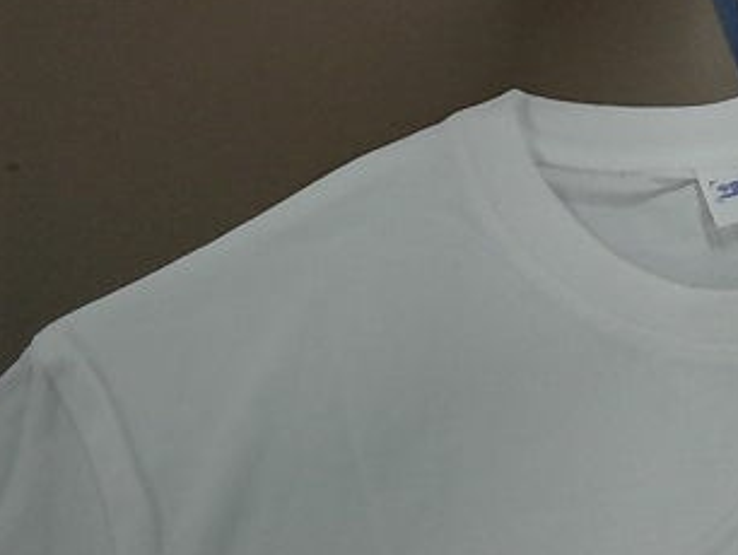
1. What is the distance between the surface at <71, 218> and the surface at <604, 425>, measured point to point in mm? Return JSON.
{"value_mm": 206}
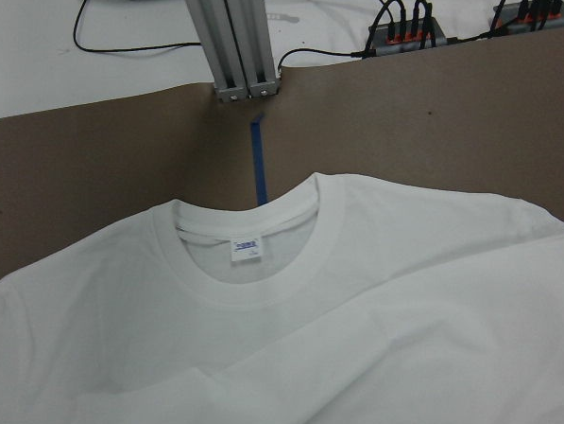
2. What is the distance between the surface at <317, 280> and the surface at <491, 54>, measured point to point in mm? Return JSON.
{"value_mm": 313}
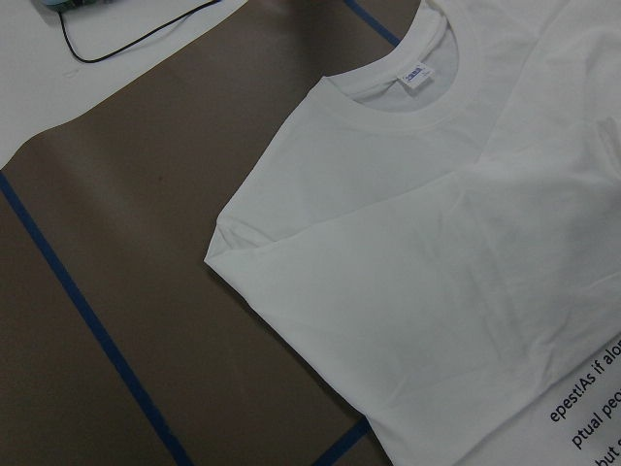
3. What is the distance between the surface at <469, 450> and the surface at <64, 331>, measured point to point in mm? Return JSON.
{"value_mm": 339}
